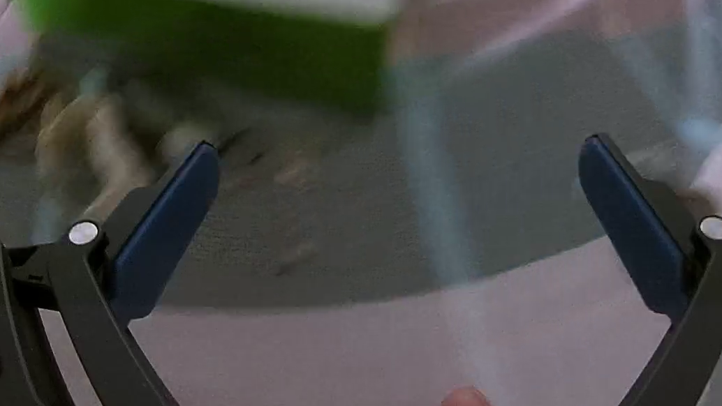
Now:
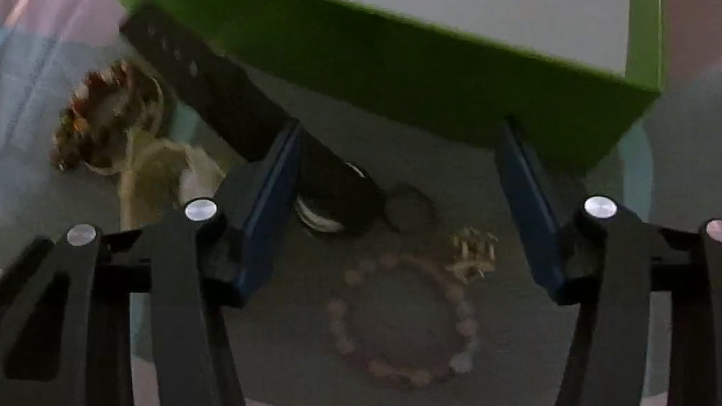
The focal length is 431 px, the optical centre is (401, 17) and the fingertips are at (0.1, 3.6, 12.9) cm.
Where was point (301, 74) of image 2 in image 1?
[171, 65]
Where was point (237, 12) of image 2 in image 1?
[126, 13]
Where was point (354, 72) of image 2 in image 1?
[208, 49]
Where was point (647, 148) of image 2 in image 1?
[435, 97]
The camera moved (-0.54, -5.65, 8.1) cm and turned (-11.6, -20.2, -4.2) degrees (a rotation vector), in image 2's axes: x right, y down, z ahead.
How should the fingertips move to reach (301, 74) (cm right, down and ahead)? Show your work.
In image 1: (171, 65)
Lens distortion: large, but it has little effect on this depth
Corrected for the turn = (171, 65) rotated by (11.6, 20.2, 4.2) degrees = (342, -34)
Parallax in y = -34 − 74 = -108 px
Pixels from centre = -34 − 17 = -51 px
Depth = (focal length × move down − pixels from centre × move ahead) / parallax = (431 × (-5.65) − (-51) × 8.1) / (-108) = (-2435.15 − (-413.1)) / (-108) = -2022.05 / (-108) = 18.7 cm
Right of the camera = (x − centre x) × depth / focal length = (301 − 401) × 18.7 / 431 = -4.3 cm
Down from the camera = (y − centre y) × depth / focal length = (74 − 17) × 18.7 / 431 = 2.5 cm
From the fingertips = (right, down, depth) − fingertips = (-4.3, 2.5, 18.7) − (0.1, 3.6, 12.9) = (-4.4, -1.1, 5.8) cm
Is that point where the fingertips would close? no
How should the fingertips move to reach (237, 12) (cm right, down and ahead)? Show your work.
In image 1: (126, 13)
Lens distortion: large, but it has little effect on this depth
Corrected for the turn = (126, 13) rotated by (11.6, 20.2, 4.2) degrees = (307, -82)
Parallax in y = -82 − 12 = -94 px
Pixels from centre = -82 − 17 = -99 px
Depth = (focal length × move down − pixels from centre × move ahead) / parallax = (431 × (-5.65) − (-99) × 8.1) / (-94) = (-2435.15 − (-801.9)) / (-94) = -1633.25 / (-94) = 17.4 cm
Right of the camera ≈ -7.0 cm
Down from the camera ≈ -0.2 cm
From the fingertips = (right, down, depth) − fingertips = (-7.0, -0.2, 17.4) − (0.1, 3.6, 12.9) = (-7.1, -3.8, 4.5) cm
Is that point where the fingertips would close? no
